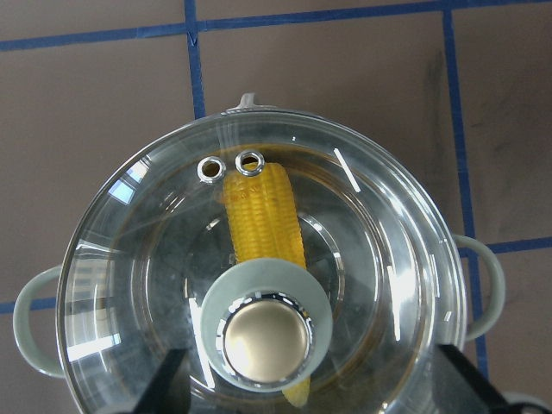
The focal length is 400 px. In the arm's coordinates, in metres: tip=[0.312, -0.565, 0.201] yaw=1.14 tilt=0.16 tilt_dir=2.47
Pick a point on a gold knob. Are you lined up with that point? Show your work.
Gold knob: pixel (266, 343)
Where the gripper would land: (303, 341)
Offset right in the image ≈ -0.016 m
Offset up in the image ≈ -0.001 m
Image right, in the arm's axes = (cos(yaw), sin(yaw)) = (cos(1.14), sin(1.14)) = (0.418, 0.909)
Image up, in the arm's axes = (-sin(yaw), cos(yaw)) = (-0.909, 0.418)
Move = offset right × image right + offset up × image up = -0.016 × (0.418, 0.909) + (-0.001) × (-0.909, 0.418) = (-0.006, -0.015) m
Goal = tip + move = (0.312, -0.565) + (-0.006, -0.015) = (0.306, -0.580) m
Length of the move = √((-0.006)² + (-0.015)²) = 0.016 m
Lined up (within 0.02 m)? 0.016 < 0.02, so yes
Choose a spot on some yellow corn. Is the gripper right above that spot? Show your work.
Yellow corn: pixel (259, 216)
Where the gripper would land: (303, 341)
Offset right in the image ≈ -0.020 m
Offset up in the image ≈ 0.059 m
Image right, in the arm's axes = (cos(yaw), sin(yaw)) = (cos(1.14), sin(1.14)) = (0.418, 0.909)
Image up, in the arm's axes = (-sin(yaw), cos(yaw)) = (-0.909, 0.418)
Move = offset right × image right + offset up × image up = -0.020 × (0.418, 0.909) + 0.059 × (-0.909, 0.418) = (-0.062, 0.006) m
Goal = tip + move = (0.312, -0.565) + (-0.062, 0.006) = (0.250, -0.559) m
Length of the move = √((-0.062)² + 0.006²) = 0.062 m
Lined up (within 0.02 m)? 0.062 ≥ 0.02, so no
